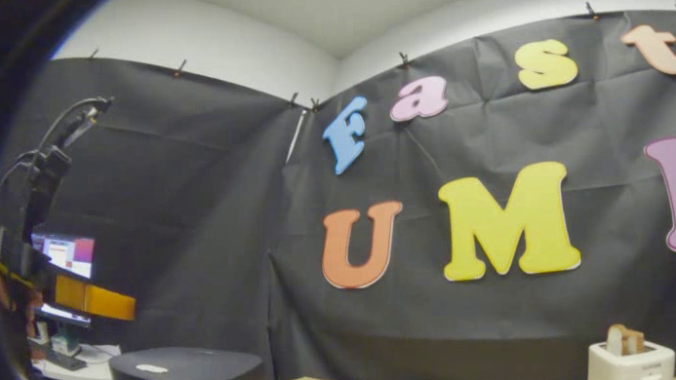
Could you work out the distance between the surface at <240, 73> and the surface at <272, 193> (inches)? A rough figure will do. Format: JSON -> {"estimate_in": 39}
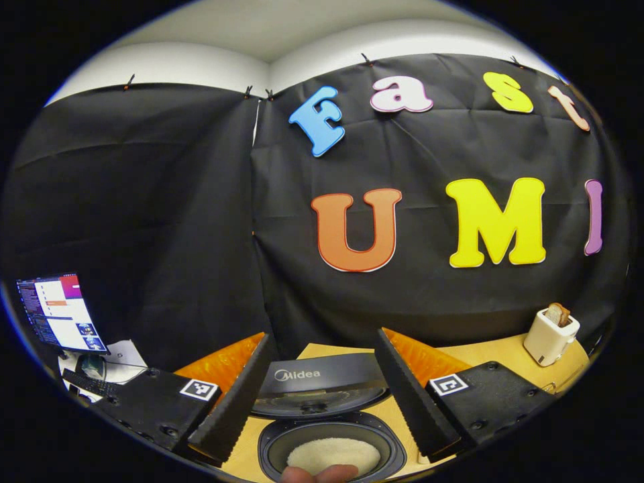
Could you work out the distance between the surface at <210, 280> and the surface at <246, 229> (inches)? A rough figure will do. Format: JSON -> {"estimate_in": 11}
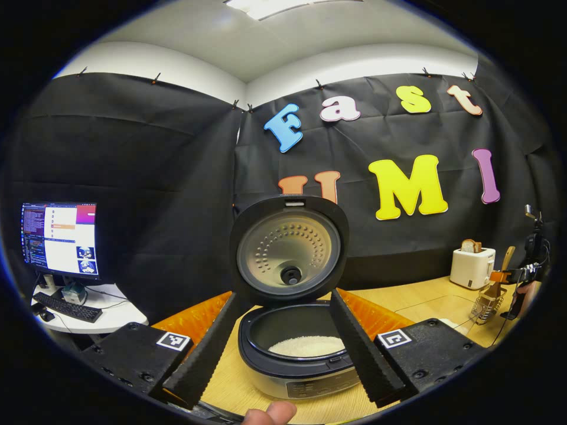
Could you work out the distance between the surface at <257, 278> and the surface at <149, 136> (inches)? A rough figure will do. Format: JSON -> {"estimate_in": 33}
